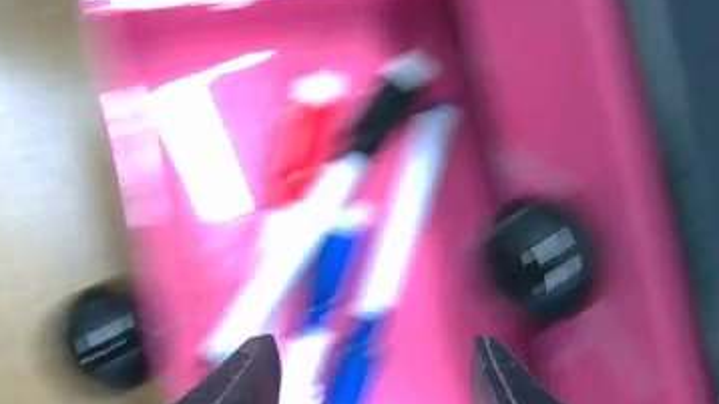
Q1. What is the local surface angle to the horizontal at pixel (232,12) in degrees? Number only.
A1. 74

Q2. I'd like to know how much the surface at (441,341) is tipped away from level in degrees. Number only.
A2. 7

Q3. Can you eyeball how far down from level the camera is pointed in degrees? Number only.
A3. 69

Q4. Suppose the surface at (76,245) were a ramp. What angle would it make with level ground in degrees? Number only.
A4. 0

